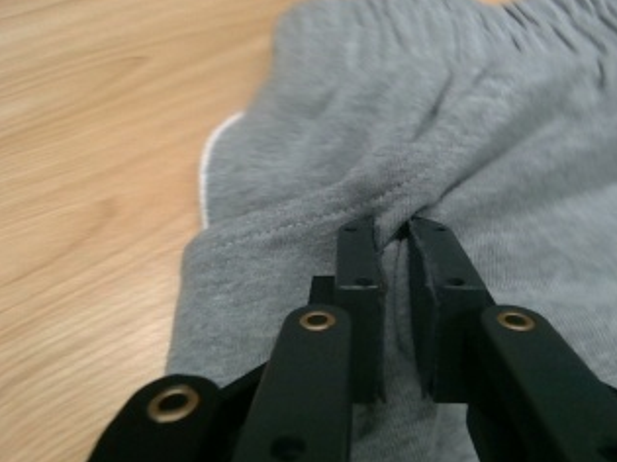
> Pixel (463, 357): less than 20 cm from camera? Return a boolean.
true
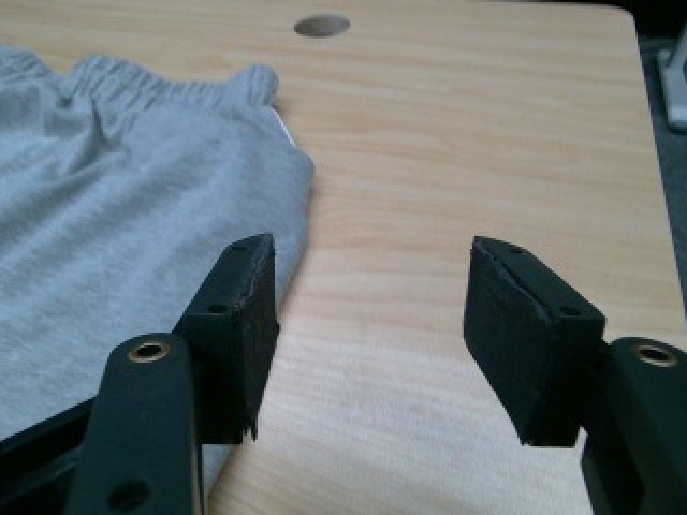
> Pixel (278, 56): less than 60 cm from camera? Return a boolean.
true
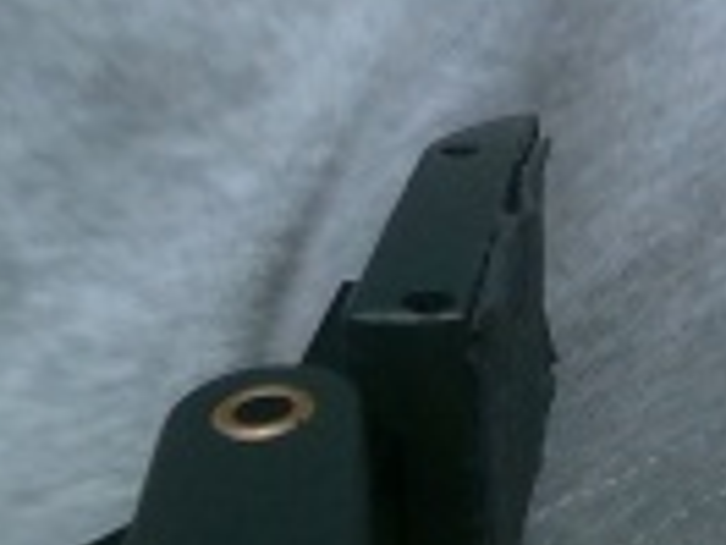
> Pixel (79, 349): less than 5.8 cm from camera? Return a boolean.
false
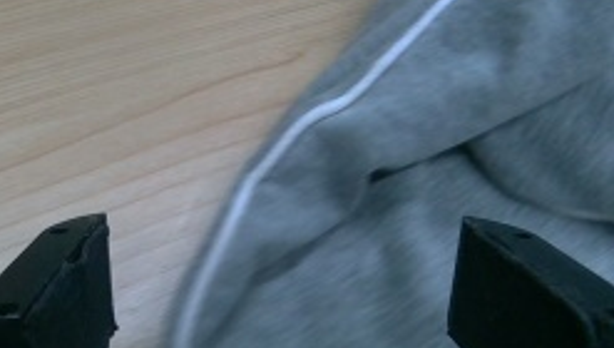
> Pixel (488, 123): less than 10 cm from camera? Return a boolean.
false
